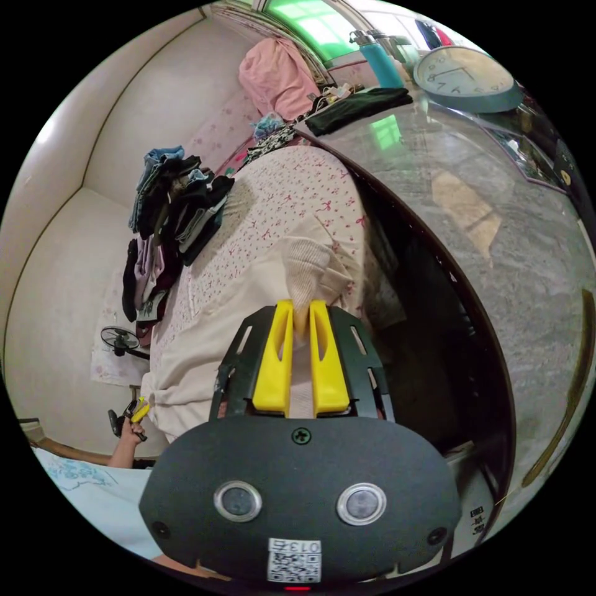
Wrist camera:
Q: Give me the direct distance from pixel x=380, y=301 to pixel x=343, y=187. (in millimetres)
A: That's roughly 192 millimetres.
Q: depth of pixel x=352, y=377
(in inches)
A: Somewhere near 2.7 inches.
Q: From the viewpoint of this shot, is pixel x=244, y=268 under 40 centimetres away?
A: Yes.
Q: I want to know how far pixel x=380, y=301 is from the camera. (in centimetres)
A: Roughly 24.9 centimetres from the viewpoint.
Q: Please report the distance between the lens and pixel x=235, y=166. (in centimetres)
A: I'd say 109.6 centimetres.
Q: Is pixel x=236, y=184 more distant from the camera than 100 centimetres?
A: No.
